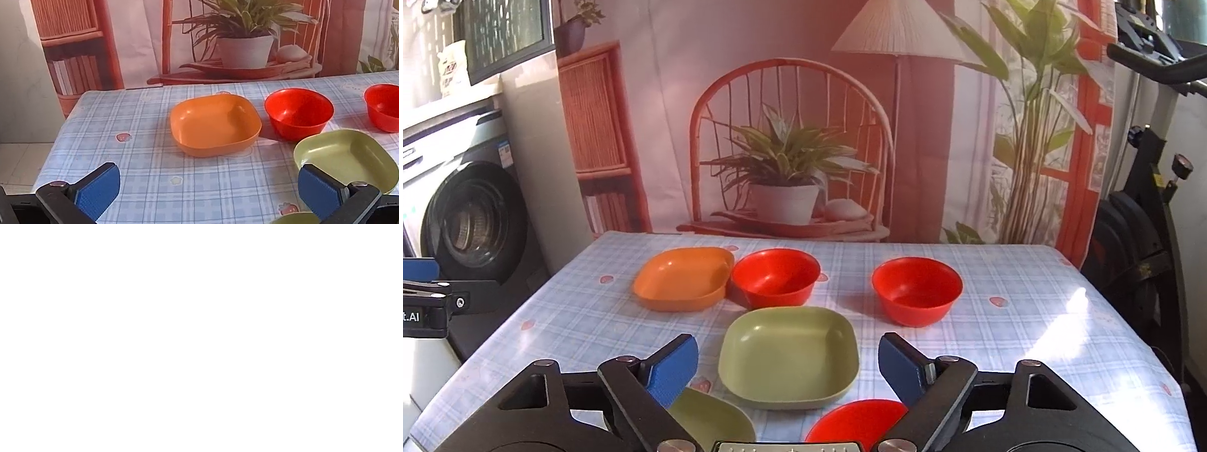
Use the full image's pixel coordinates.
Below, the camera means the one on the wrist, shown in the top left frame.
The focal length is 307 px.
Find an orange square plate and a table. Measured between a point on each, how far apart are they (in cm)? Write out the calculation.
Orange square plate: at (215, 125), depth ~ 54.2 cm
Table: at (147, 186), depth ~ 42.7 cm
Offset in the image plane ~ 12.8 cm
Depth offset = 54.2 - 42.7 = 11.5 cm
Distance = sqrt(offset in the image plane**2 + depth offset**2) = sqrt(12.8**2 + 11.5**2) = 17.2 cm
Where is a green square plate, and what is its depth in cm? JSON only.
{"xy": [345, 155], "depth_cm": 44.1}
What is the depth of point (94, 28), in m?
0.696
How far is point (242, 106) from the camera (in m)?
0.552
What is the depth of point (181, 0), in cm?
68.2
